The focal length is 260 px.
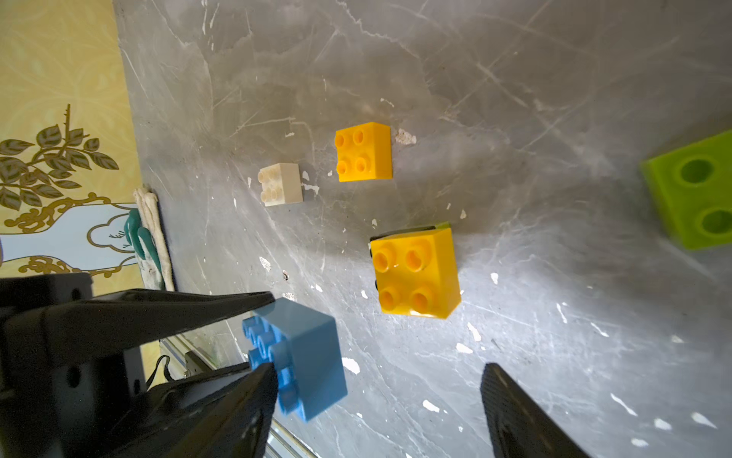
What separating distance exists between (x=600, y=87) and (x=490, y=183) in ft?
0.183

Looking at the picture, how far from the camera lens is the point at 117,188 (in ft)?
1.749

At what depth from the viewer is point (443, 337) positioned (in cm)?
16.9

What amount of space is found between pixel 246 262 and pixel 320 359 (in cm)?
25.6

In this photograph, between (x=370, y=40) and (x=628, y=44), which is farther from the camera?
(x=370, y=40)

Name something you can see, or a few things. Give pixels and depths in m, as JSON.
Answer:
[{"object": "white brick", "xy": [280, 184], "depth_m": 0.219}, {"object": "yellow brick", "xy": [363, 152], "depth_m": 0.162}, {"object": "blue brick", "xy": [304, 356], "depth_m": 0.095}]

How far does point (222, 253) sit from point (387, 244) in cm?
32.1

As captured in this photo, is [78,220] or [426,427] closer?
[426,427]

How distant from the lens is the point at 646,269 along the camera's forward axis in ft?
0.354

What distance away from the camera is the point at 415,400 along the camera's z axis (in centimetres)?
18.9

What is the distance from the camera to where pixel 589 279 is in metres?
0.120

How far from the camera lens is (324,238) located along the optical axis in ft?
0.735

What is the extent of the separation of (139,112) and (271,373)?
1.991 ft

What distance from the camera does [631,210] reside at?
0.356ft

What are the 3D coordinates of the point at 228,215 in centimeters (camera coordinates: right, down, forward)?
(-18.5, -1.7, 32.4)

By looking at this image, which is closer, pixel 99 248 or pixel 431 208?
pixel 431 208

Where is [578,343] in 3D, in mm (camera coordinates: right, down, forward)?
(99, 52, 126)

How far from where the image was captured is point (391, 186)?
177 mm
